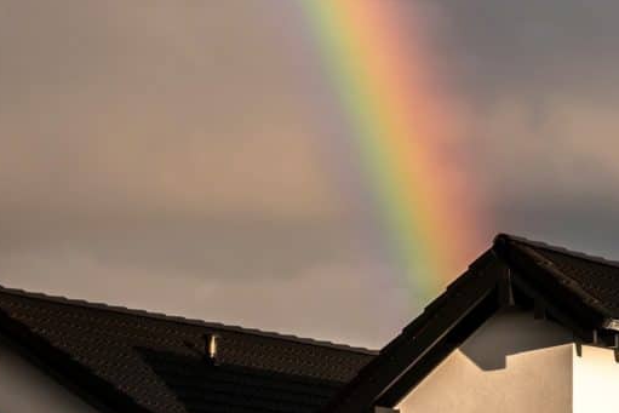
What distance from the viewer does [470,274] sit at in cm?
3419

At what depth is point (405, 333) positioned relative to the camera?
113 ft

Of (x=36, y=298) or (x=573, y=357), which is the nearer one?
(x=573, y=357)

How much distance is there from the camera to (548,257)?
34508 millimetres

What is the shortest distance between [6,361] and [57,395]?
1137 mm

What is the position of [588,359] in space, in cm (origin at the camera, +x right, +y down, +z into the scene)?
(370, 203, 3385)

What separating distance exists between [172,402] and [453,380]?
5.32 m

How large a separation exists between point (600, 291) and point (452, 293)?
6.76 feet

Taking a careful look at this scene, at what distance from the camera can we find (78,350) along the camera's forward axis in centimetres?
3807

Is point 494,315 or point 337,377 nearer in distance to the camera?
point 494,315

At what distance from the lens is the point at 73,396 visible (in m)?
37.6

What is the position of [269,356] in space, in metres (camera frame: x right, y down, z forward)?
(-0.67, 2.52, 42.80)

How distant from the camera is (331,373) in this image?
4358 cm

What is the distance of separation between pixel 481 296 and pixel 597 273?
244cm

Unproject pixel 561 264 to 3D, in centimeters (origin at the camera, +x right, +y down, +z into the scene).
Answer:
(343, 79, 3473)

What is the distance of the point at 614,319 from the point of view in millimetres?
32663

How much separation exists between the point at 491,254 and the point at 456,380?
1.87 m

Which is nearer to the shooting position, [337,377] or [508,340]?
[508,340]

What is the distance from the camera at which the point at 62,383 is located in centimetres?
3742

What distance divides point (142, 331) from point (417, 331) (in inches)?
305

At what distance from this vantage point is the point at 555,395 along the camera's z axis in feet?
110
